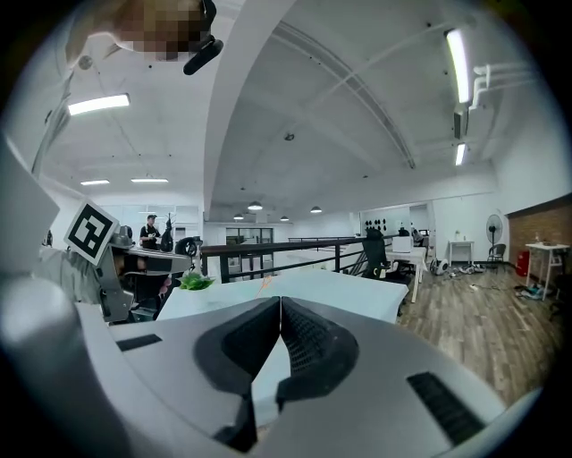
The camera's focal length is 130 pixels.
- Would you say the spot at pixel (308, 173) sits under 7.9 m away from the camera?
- Yes.
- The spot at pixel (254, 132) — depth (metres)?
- 2.632 m, roughly.
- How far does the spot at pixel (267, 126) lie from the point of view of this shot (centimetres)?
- That's 247.7 cm.
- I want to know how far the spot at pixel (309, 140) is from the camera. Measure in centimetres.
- It's roughly 298.7 cm from the lens.
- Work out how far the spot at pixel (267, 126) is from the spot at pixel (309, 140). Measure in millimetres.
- About 1115 mm.
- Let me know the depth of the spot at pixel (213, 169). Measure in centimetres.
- It's about 184.4 cm away.
